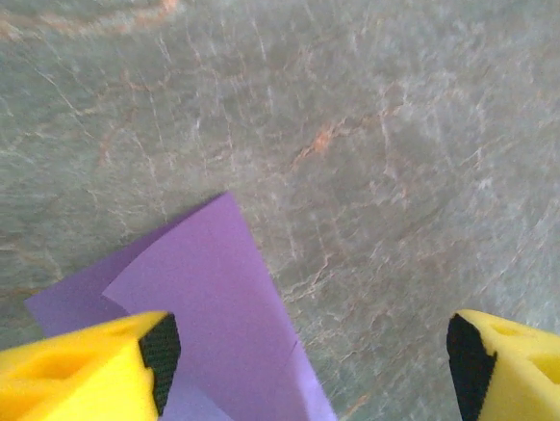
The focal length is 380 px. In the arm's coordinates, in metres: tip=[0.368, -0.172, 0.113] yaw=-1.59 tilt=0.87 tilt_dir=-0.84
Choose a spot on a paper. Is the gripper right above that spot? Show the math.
Paper: pixel (197, 269)
Spot straight below the gripper: (164, 285)
Offset right in the picture ~ 0.016 m
Offset up in the picture ~ 0.006 m
Picture right, in the arm's axes = (cos(yaw), sin(yaw)) = (cos(-1.59), sin(-1.59)) = (-0.019, -1.000)
Picture up, in the arm's axes = (-sin(yaw), cos(yaw)) = (1.000, -0.019)
Move = offset right * picture right + offset up * picture up = 0.016 * (-0.019, -1.000) + 0.006 * (1.000, -0.019) = (0.006, -0.016) m
Target = tip + move = (0.368, -0.172) + (0.006, -0.016) = (0.374, -0.188) m
Length of the move = sqrt(0.006**2 + (-0.016)**2) = 0.017 m
Lined up (within 0.02 m)? 0.017 < 0.02, so yes
